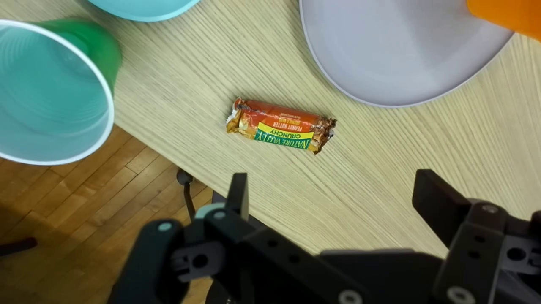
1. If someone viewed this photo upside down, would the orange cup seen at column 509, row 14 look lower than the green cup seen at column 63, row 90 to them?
yes
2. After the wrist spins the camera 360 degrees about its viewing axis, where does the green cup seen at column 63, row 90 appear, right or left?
left
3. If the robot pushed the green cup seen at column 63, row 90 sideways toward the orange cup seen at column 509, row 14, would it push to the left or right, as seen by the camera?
right
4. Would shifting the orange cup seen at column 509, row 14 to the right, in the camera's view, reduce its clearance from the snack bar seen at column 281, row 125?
no
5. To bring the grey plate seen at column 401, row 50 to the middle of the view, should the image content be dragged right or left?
left
